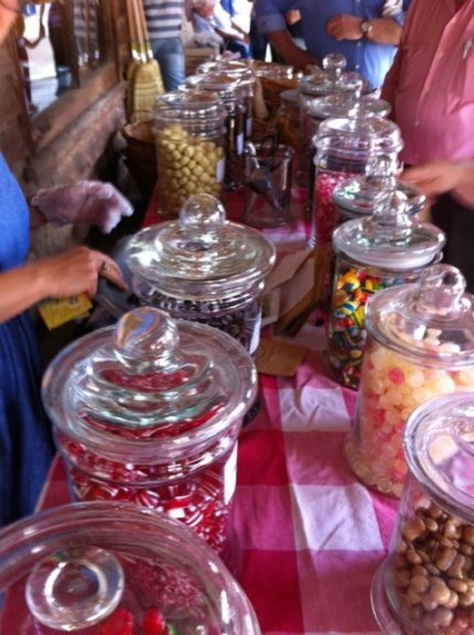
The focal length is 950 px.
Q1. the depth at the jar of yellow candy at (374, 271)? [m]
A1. Approximately 1.238 m.

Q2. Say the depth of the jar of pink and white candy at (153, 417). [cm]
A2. Roughly 94.4 cm from the viewpoint.

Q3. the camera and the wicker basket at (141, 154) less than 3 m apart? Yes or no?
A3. yes

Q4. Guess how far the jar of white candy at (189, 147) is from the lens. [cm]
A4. Looks like 181.9 cm.

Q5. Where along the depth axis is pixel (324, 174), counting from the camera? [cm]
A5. I'd estimate 163.2 cm.

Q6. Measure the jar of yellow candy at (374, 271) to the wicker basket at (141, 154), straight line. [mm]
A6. Around 1170 mm.

